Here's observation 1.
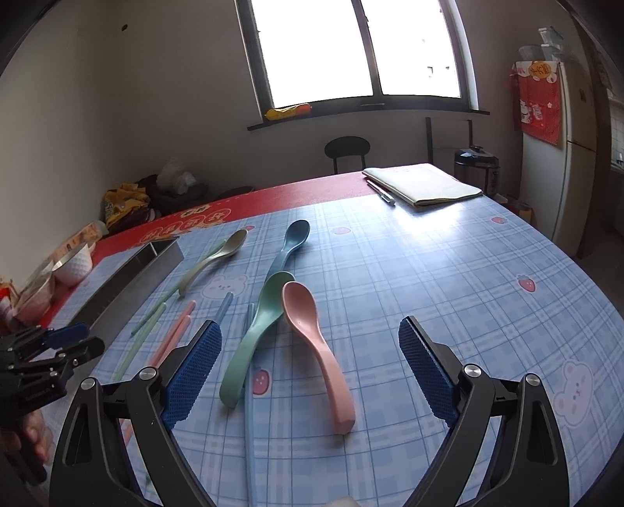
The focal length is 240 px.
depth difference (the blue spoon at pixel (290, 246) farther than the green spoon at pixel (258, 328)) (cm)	12.2
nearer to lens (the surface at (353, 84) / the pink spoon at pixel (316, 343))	pink spoon at pixel (316, 343)
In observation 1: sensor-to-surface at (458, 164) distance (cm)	102.0
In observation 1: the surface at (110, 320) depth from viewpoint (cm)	23.3
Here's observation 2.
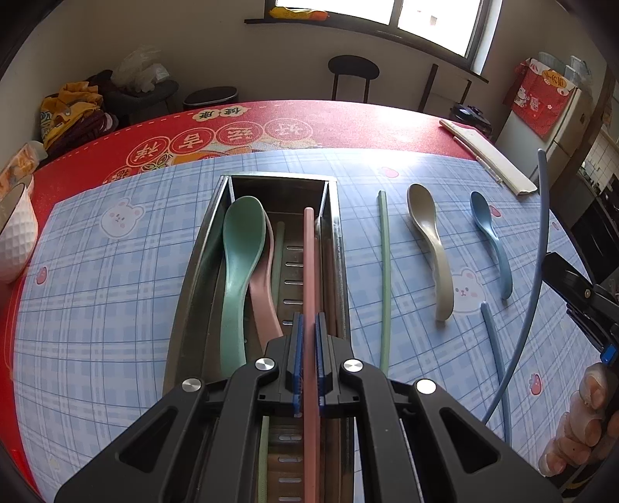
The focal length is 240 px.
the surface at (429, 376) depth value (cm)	14.5
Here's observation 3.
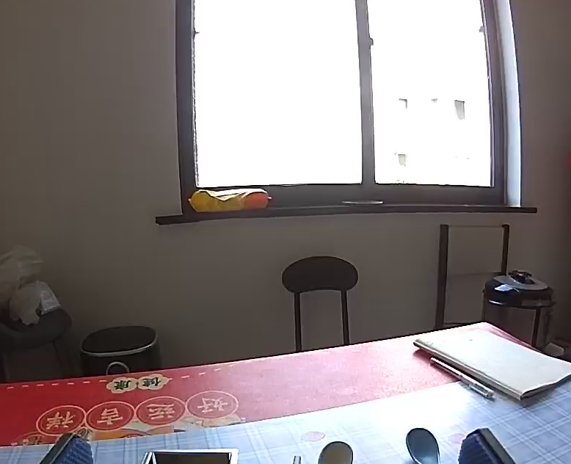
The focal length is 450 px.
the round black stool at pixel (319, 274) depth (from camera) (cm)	145.1
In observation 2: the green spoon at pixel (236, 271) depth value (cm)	15.8
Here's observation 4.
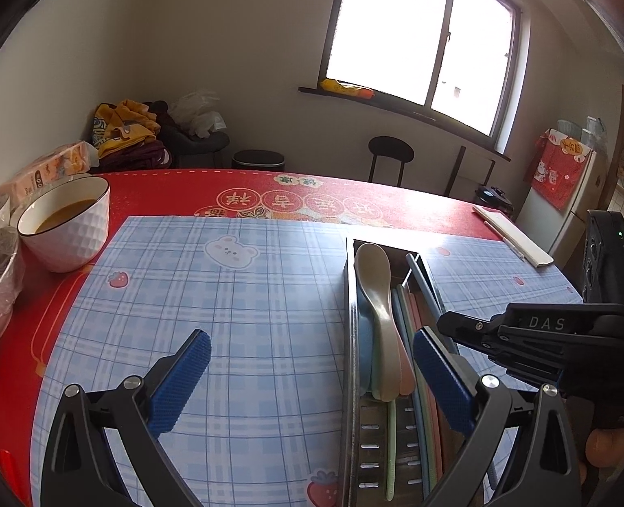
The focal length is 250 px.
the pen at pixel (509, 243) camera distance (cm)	46.1
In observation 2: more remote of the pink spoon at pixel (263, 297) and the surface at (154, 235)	surface at (154, 235)
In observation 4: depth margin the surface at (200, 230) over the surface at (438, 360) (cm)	22.3
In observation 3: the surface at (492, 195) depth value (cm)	188.5
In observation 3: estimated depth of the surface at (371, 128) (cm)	170.3
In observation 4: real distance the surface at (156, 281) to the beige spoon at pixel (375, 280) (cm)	22.1
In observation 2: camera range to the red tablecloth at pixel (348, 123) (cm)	35.4
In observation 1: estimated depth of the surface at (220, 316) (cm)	24.1
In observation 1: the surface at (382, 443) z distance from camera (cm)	11.6
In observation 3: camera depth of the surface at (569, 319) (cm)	192.9
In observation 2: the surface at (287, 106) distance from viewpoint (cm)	37.7
